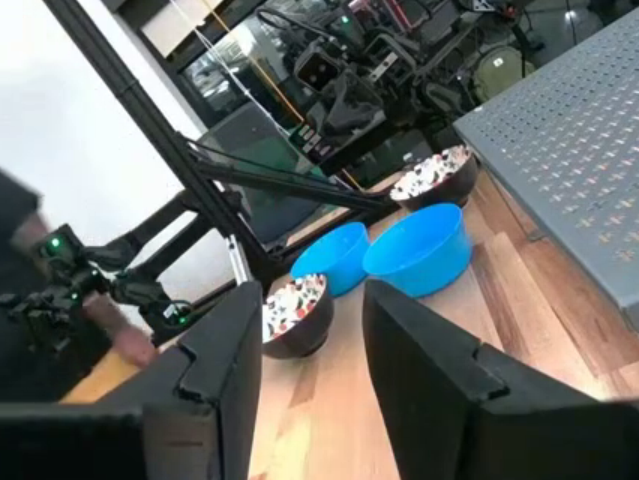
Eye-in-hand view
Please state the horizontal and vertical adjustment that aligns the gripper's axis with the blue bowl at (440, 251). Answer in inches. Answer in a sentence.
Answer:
The gripper should go 6.0 inches right and 5.6 inches down.
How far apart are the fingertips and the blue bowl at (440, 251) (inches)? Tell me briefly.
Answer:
Approximately 15.8 inches.
